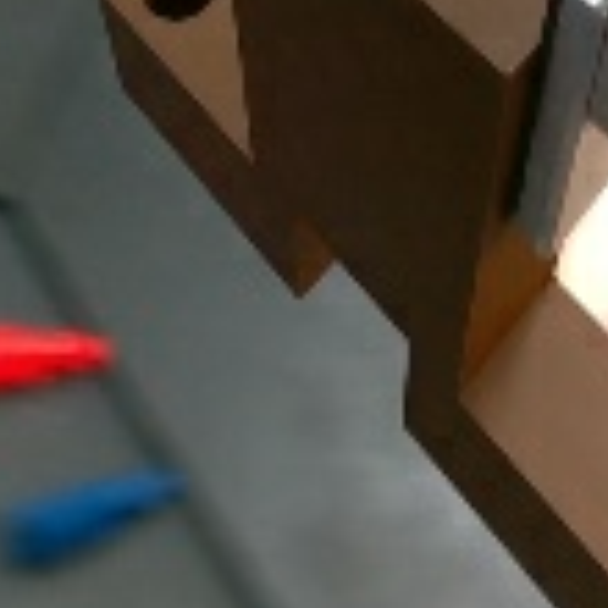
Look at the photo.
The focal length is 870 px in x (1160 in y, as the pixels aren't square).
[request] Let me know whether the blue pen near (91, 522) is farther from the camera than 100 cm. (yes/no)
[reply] No
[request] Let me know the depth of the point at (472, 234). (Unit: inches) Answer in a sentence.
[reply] Seen from the camera, the point at (472, 234) lies at a depth of 6.0 in.
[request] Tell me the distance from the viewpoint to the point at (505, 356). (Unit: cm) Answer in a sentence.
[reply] The camera is separated from the point at (505, 356) by 19.9 cm.
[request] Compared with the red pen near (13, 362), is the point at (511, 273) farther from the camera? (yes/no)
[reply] No
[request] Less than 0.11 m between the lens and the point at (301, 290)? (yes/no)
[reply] No
